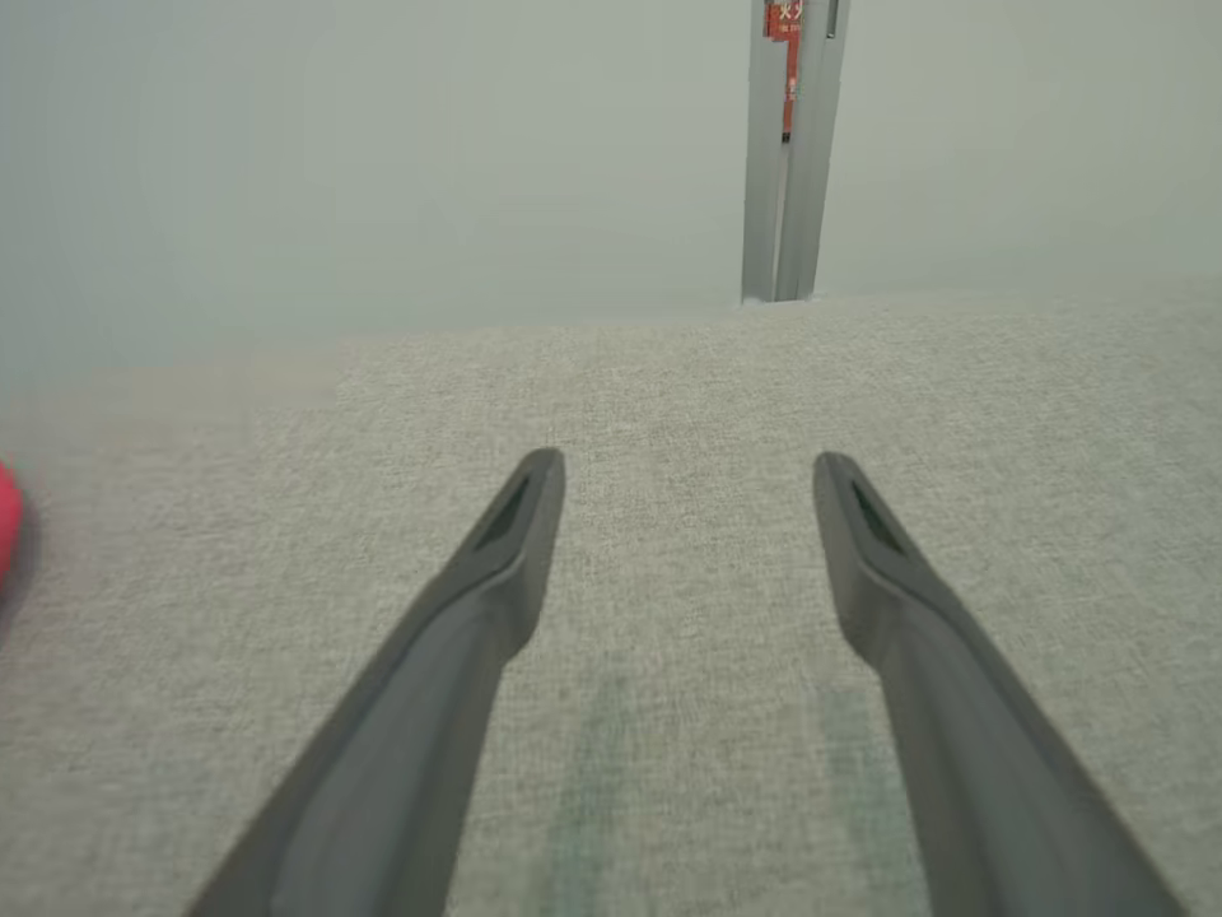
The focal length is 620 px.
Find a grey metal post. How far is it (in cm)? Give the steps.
Position in the image: (789, 154)
Opposite edges: (746, 147), (831, 153)
Size in pixels = √((831 - 746)² + (153 - 147)²) = 85 px
Physical size ≈ 7.8 cm
Depth = focal length × physical size / size in pixels = 620 × 7.8 / 85 = 56.9 cm
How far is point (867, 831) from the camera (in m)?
0.11
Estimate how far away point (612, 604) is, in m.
0.15
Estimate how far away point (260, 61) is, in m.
0.46
